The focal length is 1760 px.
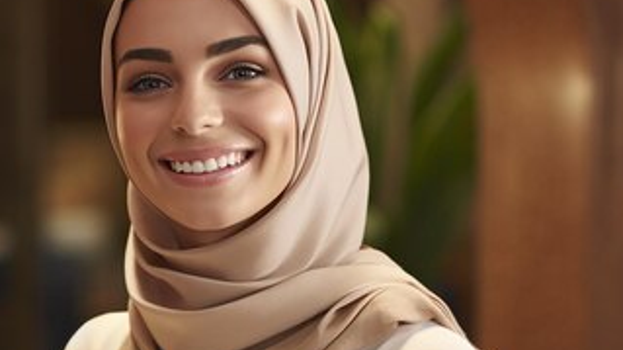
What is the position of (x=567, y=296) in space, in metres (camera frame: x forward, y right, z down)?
(3.55, 0.51, 0.24)

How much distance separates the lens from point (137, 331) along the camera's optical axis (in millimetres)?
1753

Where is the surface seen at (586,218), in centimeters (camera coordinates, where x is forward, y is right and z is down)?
(354, 55, 9)

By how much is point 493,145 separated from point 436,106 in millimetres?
1049

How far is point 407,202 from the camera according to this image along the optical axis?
14.7 ft

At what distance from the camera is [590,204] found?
3536 mm

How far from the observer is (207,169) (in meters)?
1.59

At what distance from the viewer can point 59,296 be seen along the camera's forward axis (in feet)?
21.6

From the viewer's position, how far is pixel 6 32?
20.4 ft

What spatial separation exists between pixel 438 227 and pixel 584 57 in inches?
40.5

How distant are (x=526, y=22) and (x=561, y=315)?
0.59 metres

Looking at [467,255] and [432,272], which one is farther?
[467,255]

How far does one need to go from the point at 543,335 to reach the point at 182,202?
209 centimetres

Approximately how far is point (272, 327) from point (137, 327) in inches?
7.0

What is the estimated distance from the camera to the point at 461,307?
617cm

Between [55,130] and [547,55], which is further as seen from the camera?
[55,130]

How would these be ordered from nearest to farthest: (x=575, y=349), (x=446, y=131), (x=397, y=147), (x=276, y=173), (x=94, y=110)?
(x=276, y=173) < (x=575, y=349) < (x=446, y=131) < (x=397, y=147) < (x=94, y=110)

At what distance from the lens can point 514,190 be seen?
360 cm

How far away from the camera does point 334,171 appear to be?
67.6 inches

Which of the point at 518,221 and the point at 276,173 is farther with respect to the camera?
the point at 518,221

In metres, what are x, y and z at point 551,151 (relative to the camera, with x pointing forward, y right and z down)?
(3.57, 0.48, -0.05)

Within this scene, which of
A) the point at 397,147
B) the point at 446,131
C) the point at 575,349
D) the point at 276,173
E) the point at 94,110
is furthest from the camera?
the point at 94,110

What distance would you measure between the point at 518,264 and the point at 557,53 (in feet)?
1.42
